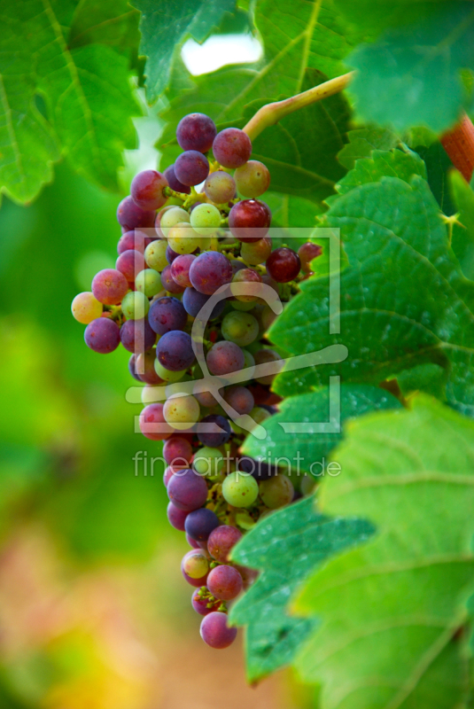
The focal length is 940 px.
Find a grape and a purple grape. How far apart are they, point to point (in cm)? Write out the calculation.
Grape: at (250, 220), depth ≈ 30.3 cm
Purple grape: at (187, 490), depth ≈ 31.3 cm
Difference in the image plane ≈ 9.1 cm
Depth difference = 31.3 - 30.3 = 1.0 cm
Straight-line distance = √(difference in the image plane² + depth difference²) = √(9.1² + 1.0²) = 9.2 cm
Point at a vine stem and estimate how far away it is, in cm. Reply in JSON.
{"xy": [294, 105], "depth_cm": 32.6}
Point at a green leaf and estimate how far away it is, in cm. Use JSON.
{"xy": [285, 578], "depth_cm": 25.9}
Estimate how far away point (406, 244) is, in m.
0.28
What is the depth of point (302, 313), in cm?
27.9
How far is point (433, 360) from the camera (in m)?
0.28
